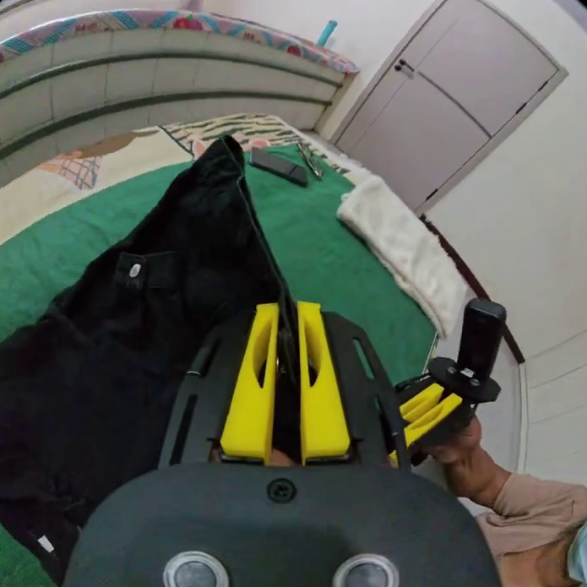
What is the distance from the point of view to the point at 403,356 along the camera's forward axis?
0.468m

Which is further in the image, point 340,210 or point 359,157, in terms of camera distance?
point 359,157

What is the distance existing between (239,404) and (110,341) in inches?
10.55

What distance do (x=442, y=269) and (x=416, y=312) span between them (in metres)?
0.222

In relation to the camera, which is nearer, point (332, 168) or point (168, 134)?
point (168, 134)

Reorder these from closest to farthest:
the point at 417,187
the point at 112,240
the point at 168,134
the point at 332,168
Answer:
the point at 112,240
the point at 168,134
the point at 332,168
the point at 417,187

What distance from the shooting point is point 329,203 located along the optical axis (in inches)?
24.48

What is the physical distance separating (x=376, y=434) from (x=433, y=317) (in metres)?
0.635

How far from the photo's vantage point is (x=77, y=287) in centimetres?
23.3

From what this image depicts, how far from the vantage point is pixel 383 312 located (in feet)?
1.653

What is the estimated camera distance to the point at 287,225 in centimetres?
50.1

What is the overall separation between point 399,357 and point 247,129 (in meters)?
0.799

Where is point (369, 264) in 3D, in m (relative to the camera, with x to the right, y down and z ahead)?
(0.187, -0.072, 0.568)

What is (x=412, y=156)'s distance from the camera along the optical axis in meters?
1.683

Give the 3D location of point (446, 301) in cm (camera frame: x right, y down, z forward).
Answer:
(45.1, 1.7, 61.7)

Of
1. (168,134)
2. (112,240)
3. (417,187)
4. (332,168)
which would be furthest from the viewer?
(417,187)

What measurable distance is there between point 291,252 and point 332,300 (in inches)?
4.85

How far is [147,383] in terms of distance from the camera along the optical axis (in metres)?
0.240

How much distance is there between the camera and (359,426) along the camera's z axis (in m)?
0.064

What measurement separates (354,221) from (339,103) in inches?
75.02

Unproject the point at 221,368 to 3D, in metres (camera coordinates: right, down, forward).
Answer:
(-0.026, 0.027, 0.082)

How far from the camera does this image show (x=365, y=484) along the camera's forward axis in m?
0.044
